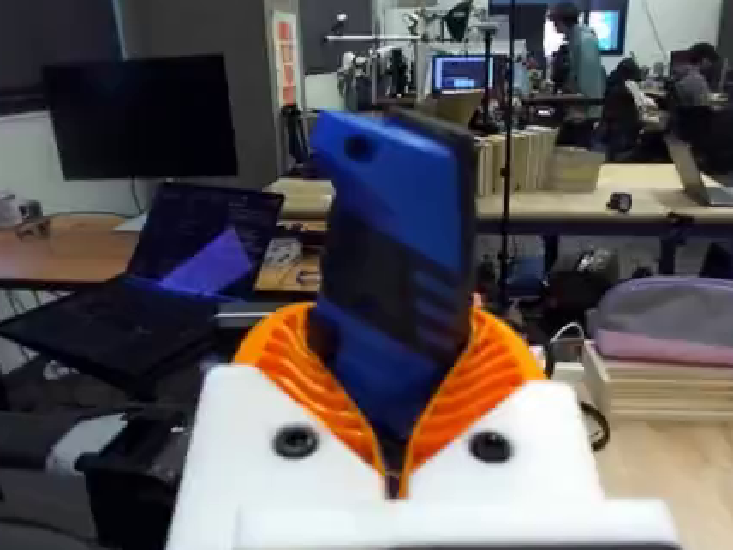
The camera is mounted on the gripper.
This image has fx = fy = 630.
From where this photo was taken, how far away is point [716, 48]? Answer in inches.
193.3in
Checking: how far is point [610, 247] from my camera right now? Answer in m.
2.327m
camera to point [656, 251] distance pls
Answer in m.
2.303m
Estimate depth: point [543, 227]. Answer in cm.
186.5cm
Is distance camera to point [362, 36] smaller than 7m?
yes
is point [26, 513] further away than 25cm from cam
yes
